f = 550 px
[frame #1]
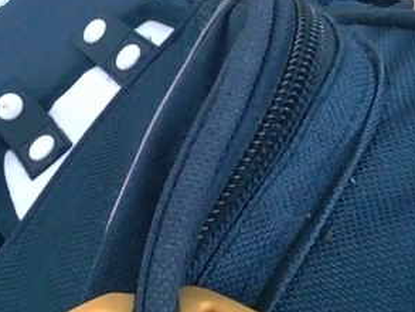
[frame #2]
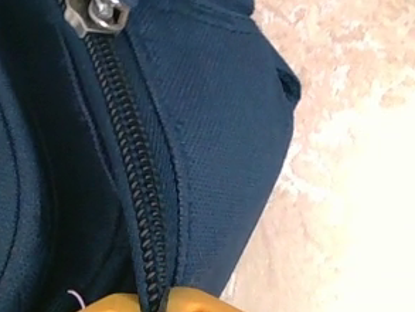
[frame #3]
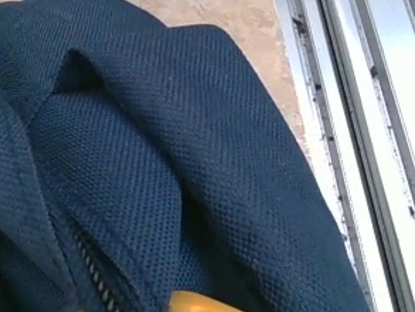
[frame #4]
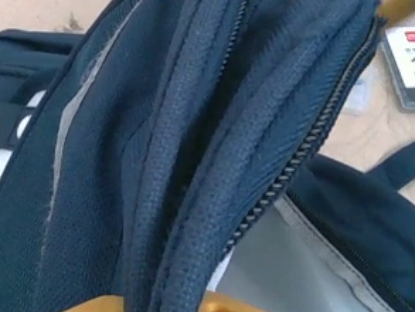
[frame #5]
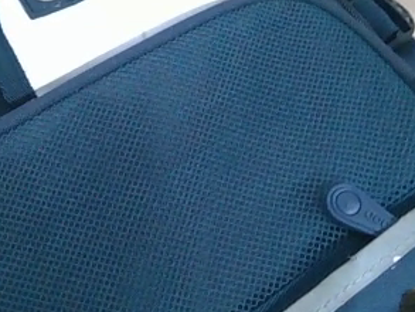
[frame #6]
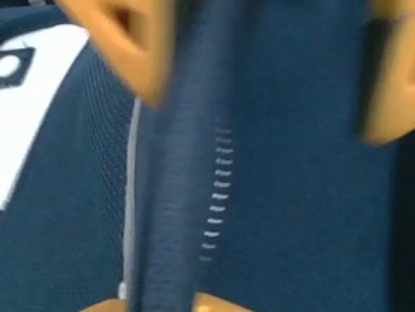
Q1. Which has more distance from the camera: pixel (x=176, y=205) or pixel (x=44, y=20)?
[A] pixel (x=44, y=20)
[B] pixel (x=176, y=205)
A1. A

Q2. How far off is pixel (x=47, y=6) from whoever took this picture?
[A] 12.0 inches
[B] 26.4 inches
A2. A

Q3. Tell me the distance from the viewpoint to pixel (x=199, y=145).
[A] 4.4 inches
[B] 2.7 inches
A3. B

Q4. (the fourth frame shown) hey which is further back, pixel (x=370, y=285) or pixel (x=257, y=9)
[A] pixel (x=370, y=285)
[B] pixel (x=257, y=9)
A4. A

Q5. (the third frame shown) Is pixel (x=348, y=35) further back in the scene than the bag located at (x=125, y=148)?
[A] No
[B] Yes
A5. B

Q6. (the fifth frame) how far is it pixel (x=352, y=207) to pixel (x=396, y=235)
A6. 0.6 inches.

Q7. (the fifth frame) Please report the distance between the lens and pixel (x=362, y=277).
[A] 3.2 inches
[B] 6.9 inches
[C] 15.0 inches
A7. B

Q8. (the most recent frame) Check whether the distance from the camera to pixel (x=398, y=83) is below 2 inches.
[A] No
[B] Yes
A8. A

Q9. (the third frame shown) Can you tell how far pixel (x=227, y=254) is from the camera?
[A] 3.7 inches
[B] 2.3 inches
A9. A

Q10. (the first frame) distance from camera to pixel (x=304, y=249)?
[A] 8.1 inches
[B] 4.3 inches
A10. B

